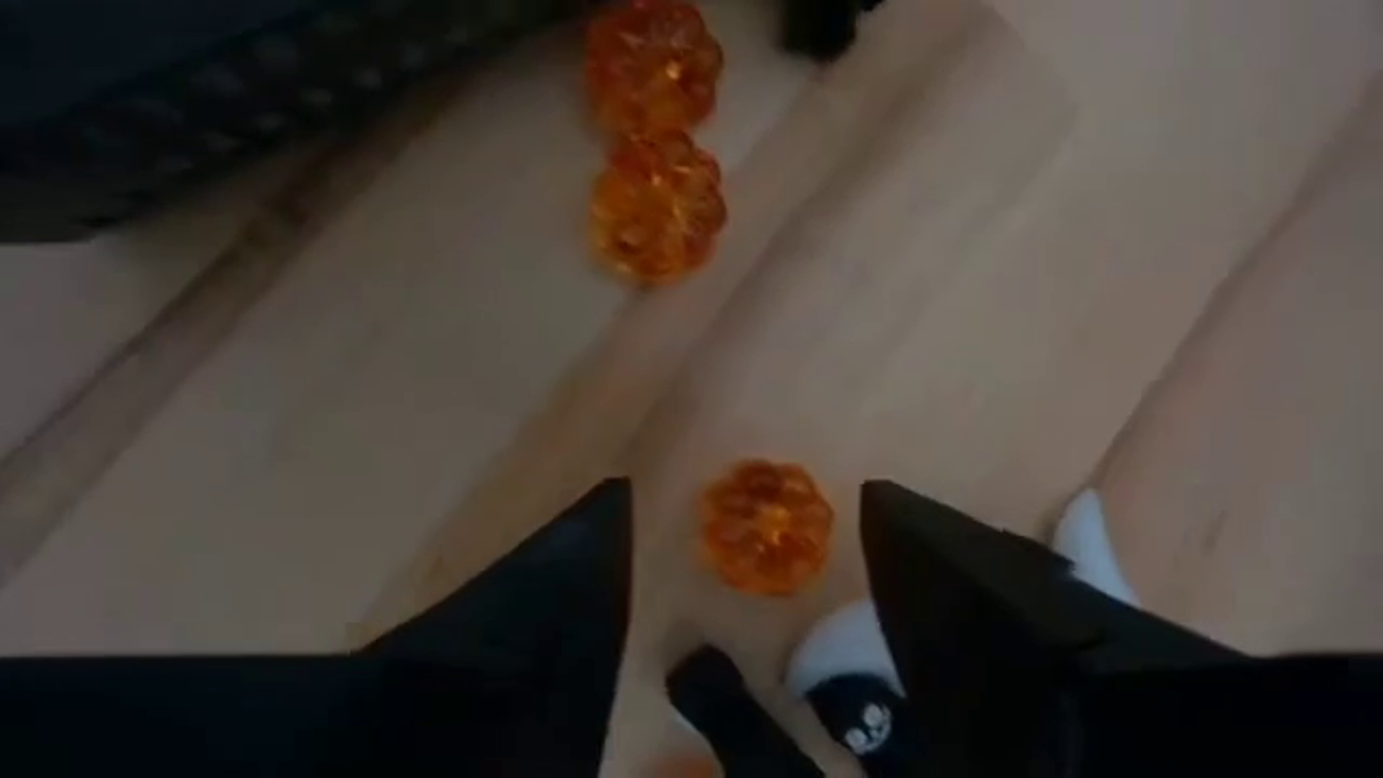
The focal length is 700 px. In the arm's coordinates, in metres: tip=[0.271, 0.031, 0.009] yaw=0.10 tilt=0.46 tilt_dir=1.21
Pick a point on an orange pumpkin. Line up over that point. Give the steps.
Orange pumpkin: at (766, 526)
Where the gripper would land: (747, 513)
Gap right in the image ≈ 0.003 m
Gap up in the image ≈ -0.001 m
Image right, in the arm's axes = (cos(yaw), sin(yaw)) = (cos(0.10), sin(0.10)) = (0.995, 0.100)
Image up, in the arm's axes = (-sin(yaw), cos(yaw)) = (-0.100, 0.995)
Move = gap right * image right + gap up * image up = 0.003 * (0.995, 0.100) + (-0.001) * (-0.100, 0.995) = (0.003, -0.001) m
New position = tip + move = (0.271, 0.031) + (0.003, -0.001) = (0.274, 0.030) m
Length of the move = sqrt(0.003^2 + (-0.001)^2) = 0.003 m
Lined up before the move (within 0.02 m)? 0.003 < 0.02, so yes
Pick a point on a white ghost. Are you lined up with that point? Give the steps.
White ghost: at (850, 647)
Where the gripper would land: (747, 513)
Gap right in the image ≈ 0.020 m
Gap up in the image ≈ -0.024 m
Image right, in the arm's axes = (cos(yaw), sin(yaw)) = (cos(0.10), sin(0.10)) = (0.995, 0.100)
Image up, in the arm's axes = (-sin(yaw), cos(yaw)) = (-0.100, 0.995)
Move = gap right * image right + gap up * image up = 0.020 * (0.995, 0.100) + (-0.024) * (-0.100, 0.995) = (0.022, -0.022) m
New position = tip + move = (0.271, 0.031) + (0.022, -0.022) = (0.293, 0.009) m
Length of the move = sqrt(0.022^2 + (-0.022)^2) = 0.031 m
Lined up (within 0.02 m)? 0.031 >= 0.02, so no
